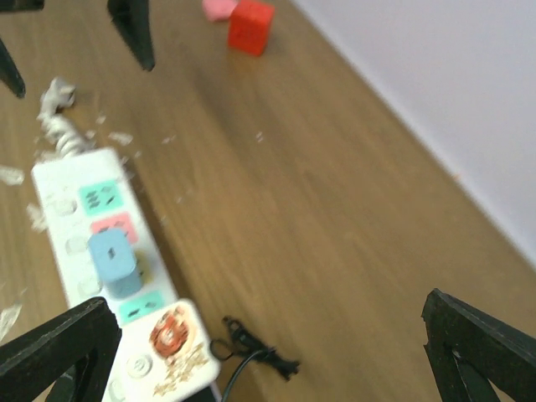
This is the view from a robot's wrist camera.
- Picture this frame reflected across its vertical center line. On which side of the red cube at (252, 17), right or left, does the white button at (138, 366) land?
- right
- Tallying items from right to left across the image, does the red cube at (252, 17) get tallied before the white button at (138, 366)?
- yes
